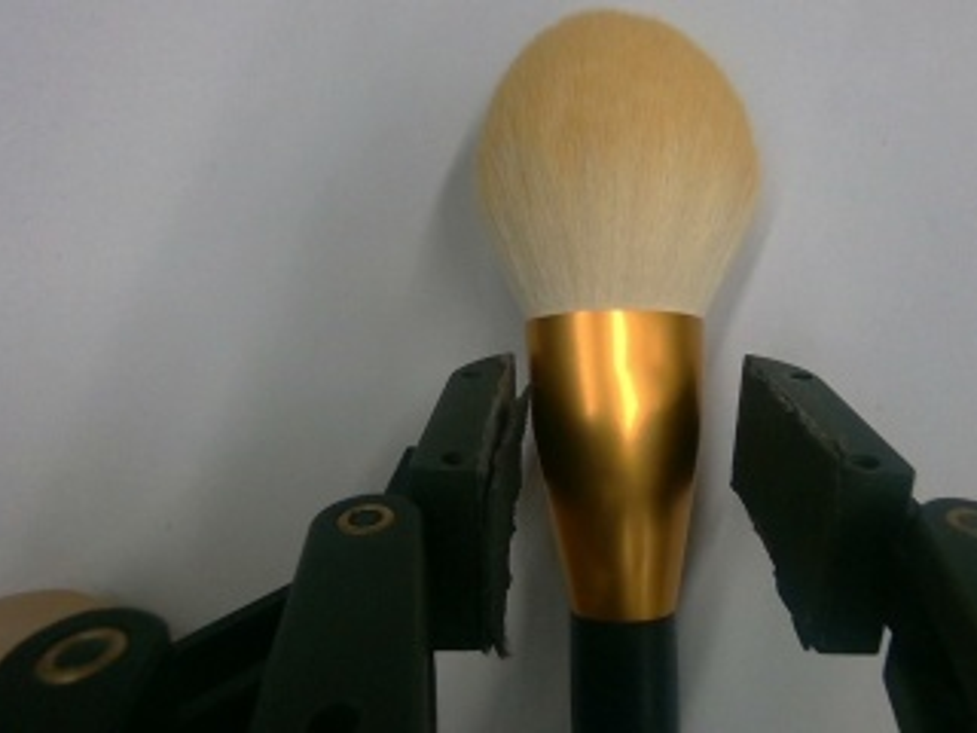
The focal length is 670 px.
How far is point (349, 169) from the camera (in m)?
0.133
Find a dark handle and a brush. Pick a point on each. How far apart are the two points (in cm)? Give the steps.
Dark handle: at (621, 652), depth ~ 9.9 cm
Brush: at (618, 163), depth ~ 9.6 cm
Offset in the image plane ~ 7.2 cm
Depth offset = 9.9 - 9.6 = 0.3 cm
Straight-line distance = sqrt(offset in the image plane**2 + depth offset**2) = sqrt(7.2**2 + 0.3**2) = 7.2 cm
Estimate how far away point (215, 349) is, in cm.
12.9
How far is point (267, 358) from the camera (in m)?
0.128
